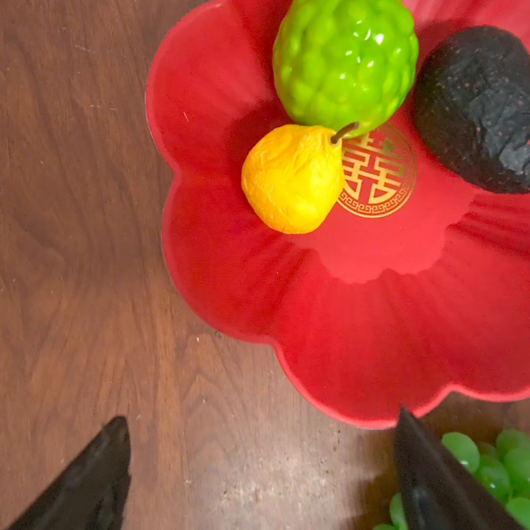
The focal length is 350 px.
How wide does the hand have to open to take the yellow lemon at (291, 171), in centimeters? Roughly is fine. 5
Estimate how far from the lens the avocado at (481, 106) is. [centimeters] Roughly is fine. 17
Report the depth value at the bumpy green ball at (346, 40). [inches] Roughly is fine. 6
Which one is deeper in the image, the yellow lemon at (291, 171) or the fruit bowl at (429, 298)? fruit bowl
